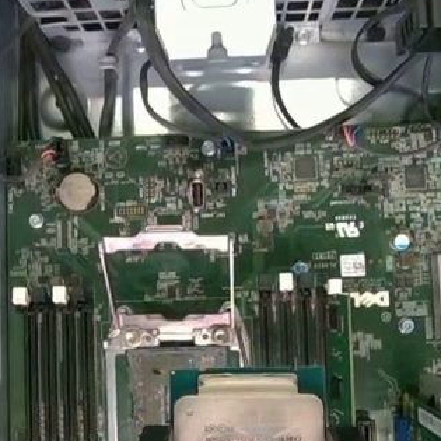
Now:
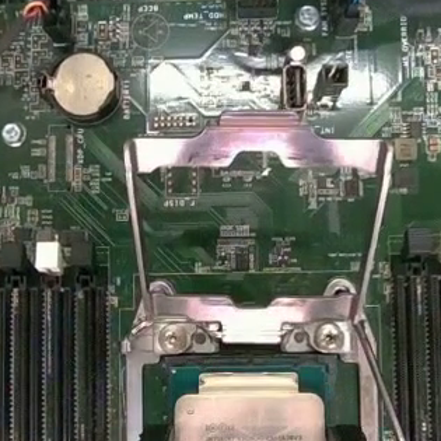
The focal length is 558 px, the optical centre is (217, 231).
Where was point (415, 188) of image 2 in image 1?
[271, 248]
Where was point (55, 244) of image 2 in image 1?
[63, 287]
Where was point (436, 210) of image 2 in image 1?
[284, 261]
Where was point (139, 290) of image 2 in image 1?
[110, 311]
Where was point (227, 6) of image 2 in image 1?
[161, 140]
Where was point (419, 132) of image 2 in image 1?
[274, 214]
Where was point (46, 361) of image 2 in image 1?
[59, 354]
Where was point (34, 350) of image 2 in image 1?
[51, 347]
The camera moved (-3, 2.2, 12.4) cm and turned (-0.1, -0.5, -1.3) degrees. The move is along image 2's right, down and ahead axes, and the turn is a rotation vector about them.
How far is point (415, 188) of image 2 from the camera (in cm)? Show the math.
Same point in image 1: (271, 248)
Lens distortion: small
Without the rotation = (271, 248) rotated by (0.1, 0.5, 1.3) degrees = (276, 248)
Parallax in x = 276 - 415 = -139 px
Pixels from centre = 276 - 217 = 59 px
Depth = (focal length · move right - pixels from centre · move ahead) / parallax = (558 · (-3) - 59 · 12.4) / (-139) = (-1674 - 731.6) / (-139) = -2405.6 / (-139) = 17.3 cm
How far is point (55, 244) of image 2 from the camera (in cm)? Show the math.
Same point in image 1: (63, 287)
Lens distortion: small
Without the rotation = (63, 287) rotated by (0.1, 0.5, 1.3) degrees = (67, 282)
Parallax in y = 282 - 244 = 38 px
Pixels from centre = 282 - 231 = 51 px
Depth = (focal length · move down - pixels from centre · move ahead) / parallax = (558 · 2.2 - 51 · 12.4) / 38 = (1227.6 - 632.4) / 38 = 595.2 / 38 = 15.7 cm
